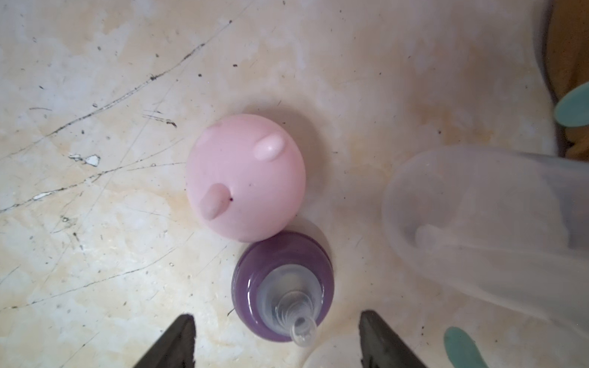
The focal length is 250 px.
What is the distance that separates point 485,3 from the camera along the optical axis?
20.0 centimetres

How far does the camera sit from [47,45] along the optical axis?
0.127 meters

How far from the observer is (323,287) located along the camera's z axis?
0.160 metres

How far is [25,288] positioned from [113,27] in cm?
14.9

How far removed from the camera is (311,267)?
0.516ft

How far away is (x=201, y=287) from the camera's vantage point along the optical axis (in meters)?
0.159

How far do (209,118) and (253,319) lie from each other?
0.388ft

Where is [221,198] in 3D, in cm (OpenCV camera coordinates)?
(-3.2, 0.6, 10.8)

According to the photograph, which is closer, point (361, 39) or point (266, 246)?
point (266, 246)

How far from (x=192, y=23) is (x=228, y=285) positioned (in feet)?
0.503

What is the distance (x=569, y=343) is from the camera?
9.99 inches

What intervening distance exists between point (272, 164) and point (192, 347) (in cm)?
7.8

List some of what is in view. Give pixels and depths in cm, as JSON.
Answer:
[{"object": "pink cap", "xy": [243, 177], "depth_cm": 11.1}, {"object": "purple teat collar", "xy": [250, 282], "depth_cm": 14.7}]

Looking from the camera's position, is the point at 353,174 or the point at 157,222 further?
the point at 353,174

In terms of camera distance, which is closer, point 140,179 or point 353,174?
point 140,179

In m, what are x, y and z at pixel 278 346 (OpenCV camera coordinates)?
(-0.012, 0.109, 0.177)

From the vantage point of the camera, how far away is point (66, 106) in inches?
5.17

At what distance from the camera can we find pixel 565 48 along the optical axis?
0.187 metres
